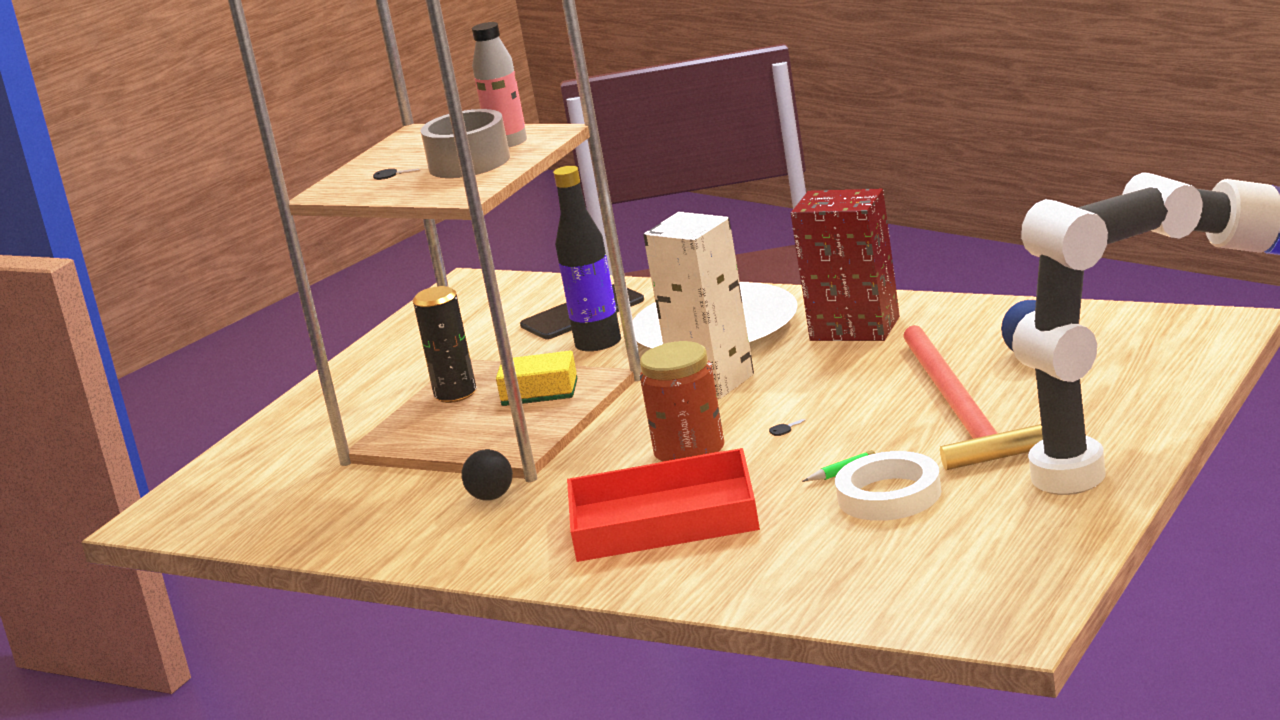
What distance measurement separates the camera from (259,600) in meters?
4.456

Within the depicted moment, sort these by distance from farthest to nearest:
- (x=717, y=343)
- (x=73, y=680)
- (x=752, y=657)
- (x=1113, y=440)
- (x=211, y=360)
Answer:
(x=211, y=360) > (x=73, y=680) > (x=752, y=657) > (x=717, y=343) > (x=1113, y=440)

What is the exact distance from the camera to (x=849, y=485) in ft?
7.958

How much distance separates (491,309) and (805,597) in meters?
0.500

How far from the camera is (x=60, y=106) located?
5.388 meters

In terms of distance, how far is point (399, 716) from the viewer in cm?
398.2

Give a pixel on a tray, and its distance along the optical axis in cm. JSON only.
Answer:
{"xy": [661, 505], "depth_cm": 250.2}

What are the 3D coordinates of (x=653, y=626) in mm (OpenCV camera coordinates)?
(13, 262, 2296)

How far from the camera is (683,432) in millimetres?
2563

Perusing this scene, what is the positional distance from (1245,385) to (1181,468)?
223mm

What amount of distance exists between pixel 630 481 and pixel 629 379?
0.302m

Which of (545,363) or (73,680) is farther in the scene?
(73,680)

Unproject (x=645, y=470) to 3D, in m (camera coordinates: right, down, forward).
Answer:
(0.006, 0.119, 2.521)

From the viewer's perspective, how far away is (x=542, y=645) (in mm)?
4122

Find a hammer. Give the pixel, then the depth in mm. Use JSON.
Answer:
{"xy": [967, 412], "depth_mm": 2537}

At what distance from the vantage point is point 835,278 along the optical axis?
2.793m

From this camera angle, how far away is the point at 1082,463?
93.09 inches

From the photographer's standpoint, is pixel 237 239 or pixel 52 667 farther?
pixel 237 239

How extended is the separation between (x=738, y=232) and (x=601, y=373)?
3.042 meters
